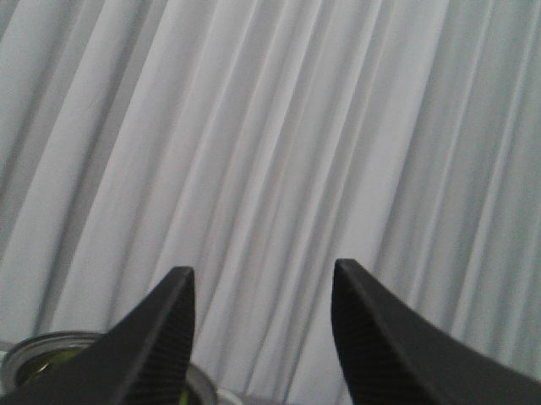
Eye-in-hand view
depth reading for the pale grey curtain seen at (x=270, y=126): 92.2cm
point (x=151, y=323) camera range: 8.5cm
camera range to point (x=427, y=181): 98.1cm
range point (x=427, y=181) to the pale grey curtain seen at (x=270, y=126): 39.0cm
